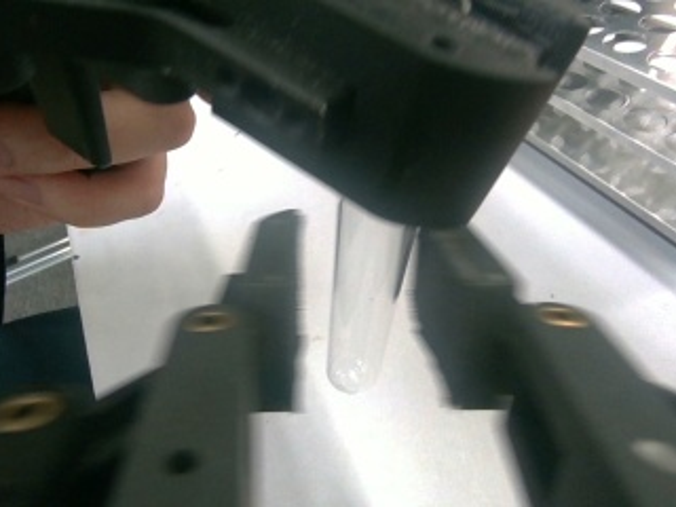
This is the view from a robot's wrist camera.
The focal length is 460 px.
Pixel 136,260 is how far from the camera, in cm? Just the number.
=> 26.3
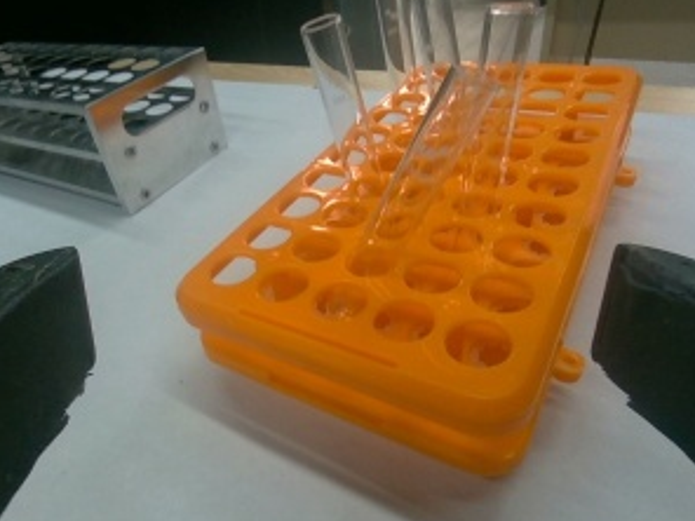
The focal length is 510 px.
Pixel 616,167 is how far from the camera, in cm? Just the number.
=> 23.0
